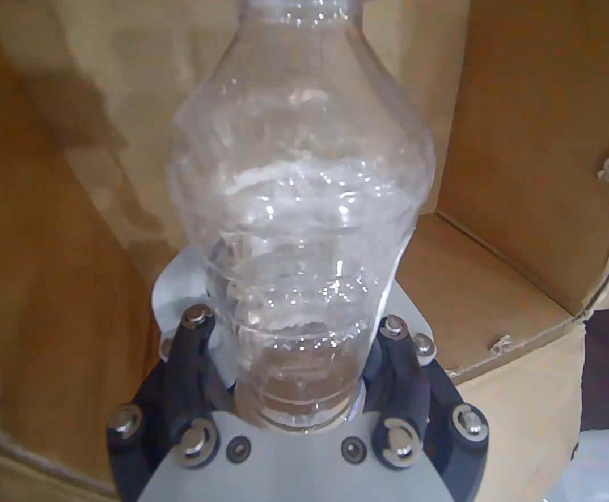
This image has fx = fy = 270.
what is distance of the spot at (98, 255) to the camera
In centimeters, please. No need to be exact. Somewhere near 17 cm.
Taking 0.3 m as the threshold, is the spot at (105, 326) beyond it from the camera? no
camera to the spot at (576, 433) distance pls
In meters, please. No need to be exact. That's 0.19 m.
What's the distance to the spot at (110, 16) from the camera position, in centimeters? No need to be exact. Approximately 14 cm.
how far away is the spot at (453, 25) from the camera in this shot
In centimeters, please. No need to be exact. It's about 19 cm away.
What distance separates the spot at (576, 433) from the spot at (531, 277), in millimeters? Around 128 mm.
